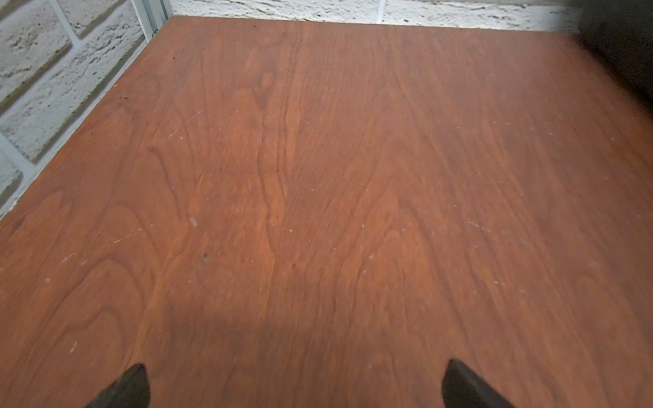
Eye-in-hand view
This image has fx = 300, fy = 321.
Report the depth value at point (x=270, y=356). Measure in centimeters.
14.4 cm

Point (x=462, y=315) closer than 8 cm to the lens?
no

which is nearer, point (x=129, y=390) or point (x=480, y=57)
point (x=129, y=390)

Report the depth value at point (x=1, y=177). Measure in centimeters.
20.4 cm

Which lies at a shorter distance from the camera: point (x=276, y=175) or point (x=134, y=119)?
point (x=276, y=175)

Please estimate how far point (x=276, y=175) lies from point (x=129, y=390). Measure in centimeters.
15.3 cm

